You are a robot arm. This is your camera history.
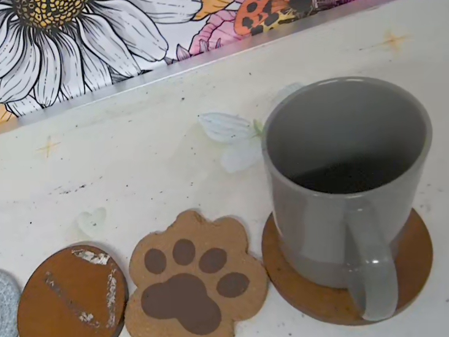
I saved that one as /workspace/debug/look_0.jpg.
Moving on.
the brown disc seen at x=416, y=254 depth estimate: 33.7 cm
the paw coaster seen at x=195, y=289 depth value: 34.5 cm
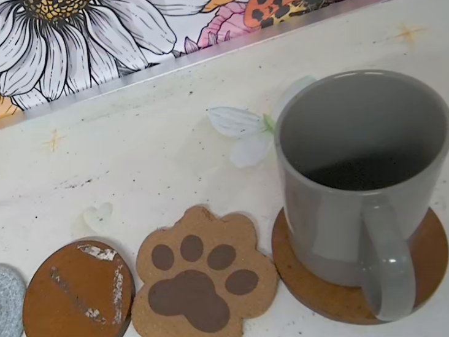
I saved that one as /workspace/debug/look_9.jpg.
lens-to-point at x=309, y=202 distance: 25.2 cm
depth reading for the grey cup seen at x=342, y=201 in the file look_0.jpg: 23.5 cm
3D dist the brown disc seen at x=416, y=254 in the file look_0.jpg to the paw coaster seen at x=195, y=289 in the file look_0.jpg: 15.5 cm
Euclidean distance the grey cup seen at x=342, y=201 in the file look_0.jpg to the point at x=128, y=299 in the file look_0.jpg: 20.2 cm
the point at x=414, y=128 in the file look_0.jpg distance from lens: 25.9 cm
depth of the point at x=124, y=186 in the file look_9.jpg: 42.3 cm
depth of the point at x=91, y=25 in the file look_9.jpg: 48.6 cm
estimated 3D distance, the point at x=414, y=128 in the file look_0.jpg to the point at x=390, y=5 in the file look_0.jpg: 28.4 cm
